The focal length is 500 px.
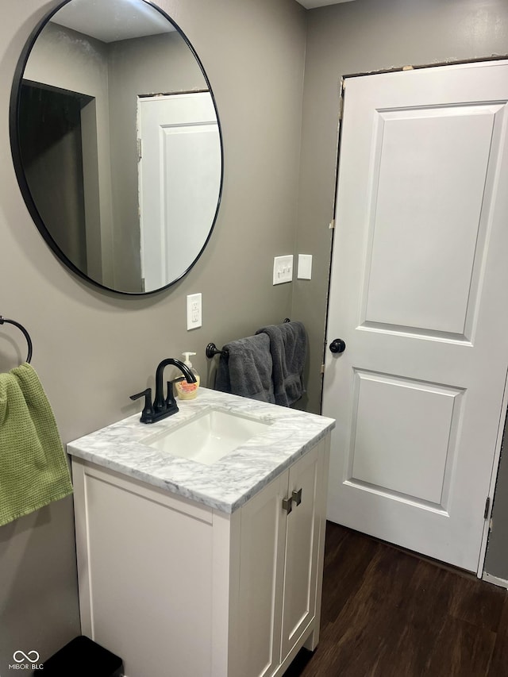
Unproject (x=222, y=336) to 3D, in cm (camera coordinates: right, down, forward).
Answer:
(-13, -1, 202)

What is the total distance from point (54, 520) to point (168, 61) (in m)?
1.42

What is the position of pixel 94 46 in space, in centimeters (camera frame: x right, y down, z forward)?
(-43, -79, 135)

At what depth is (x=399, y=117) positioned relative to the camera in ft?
6.70

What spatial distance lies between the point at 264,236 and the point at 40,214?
43.2 inches

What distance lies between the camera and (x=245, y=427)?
1.66 m

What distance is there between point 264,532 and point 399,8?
2.00m

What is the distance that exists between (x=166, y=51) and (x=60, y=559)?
156 cm

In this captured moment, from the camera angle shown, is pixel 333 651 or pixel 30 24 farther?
pixel 333 651

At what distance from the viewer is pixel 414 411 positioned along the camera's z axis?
2227 millimetres

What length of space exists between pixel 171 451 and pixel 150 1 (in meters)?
1.35

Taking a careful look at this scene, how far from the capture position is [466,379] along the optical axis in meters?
2.08

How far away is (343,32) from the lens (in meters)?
2.10

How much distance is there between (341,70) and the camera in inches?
84.0

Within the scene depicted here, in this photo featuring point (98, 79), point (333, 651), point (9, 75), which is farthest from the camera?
point (333, 651)

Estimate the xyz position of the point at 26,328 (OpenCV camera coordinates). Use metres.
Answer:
(-0.58, -0.03, 1.27)

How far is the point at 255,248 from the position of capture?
212 centimetres

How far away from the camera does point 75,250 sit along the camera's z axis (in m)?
1.36

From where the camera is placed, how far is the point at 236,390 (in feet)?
6.35

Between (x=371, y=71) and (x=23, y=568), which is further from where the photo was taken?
(x=371, y=71)

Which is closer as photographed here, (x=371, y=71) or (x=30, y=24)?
(x=30, y=24)

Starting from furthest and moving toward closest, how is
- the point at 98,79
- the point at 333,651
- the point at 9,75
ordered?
the point at 333,651 > the point at 98,79 > the point at 9,75

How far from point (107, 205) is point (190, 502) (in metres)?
0.86
